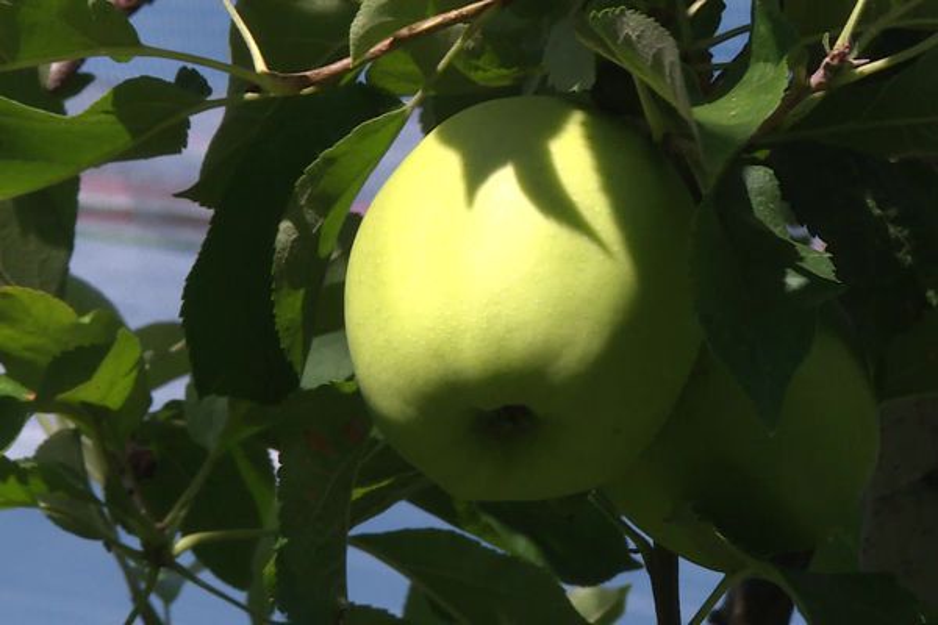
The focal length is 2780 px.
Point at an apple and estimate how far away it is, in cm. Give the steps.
Location: (524, 300)
Edges: (490, 497), (558, 100)
Apparent size = √((558 − 490)² + (497 − 100)²) = 403 px
True size ≈ 7.3 cm
Distance = focal length × true size / apparent size = 2780 × 7.3 / 403 = 50.4 cm
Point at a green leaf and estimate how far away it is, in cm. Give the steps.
Location: (252, 235)
Edges: (211, 394), (296, 97)
Apparent size = √((296 − 211)² + (394 − 97)²) = 309 px
True size ≈ 6.3 cm
Distance = focal length × true size / apparent size = 2780 × 6.3 / 309 = 56.7 cm
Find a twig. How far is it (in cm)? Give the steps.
Location: (218, 538)
Edges: (172, 546), (275, 530)
Apparent size = √((275 − 172)² + (546 − 530)²) = 104 px
True size ≈ 2.6 cm
Distance = focal length × true size / apparent size = 2780 × 2.6 / 104 = 69.5 cm
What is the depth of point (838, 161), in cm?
56.2
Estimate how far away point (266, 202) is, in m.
0.57
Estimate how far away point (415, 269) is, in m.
0.51
